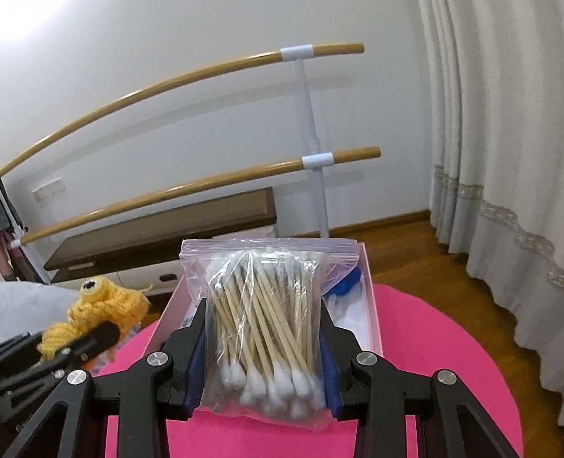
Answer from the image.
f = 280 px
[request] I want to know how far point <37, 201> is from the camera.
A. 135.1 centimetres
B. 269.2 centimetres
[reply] A
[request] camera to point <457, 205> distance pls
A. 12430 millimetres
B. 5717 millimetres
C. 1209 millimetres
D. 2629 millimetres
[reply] C
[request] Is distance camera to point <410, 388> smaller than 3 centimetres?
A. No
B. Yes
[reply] A
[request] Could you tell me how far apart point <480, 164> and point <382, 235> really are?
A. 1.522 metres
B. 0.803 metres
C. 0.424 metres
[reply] B
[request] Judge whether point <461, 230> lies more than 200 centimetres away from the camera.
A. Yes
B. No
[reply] B
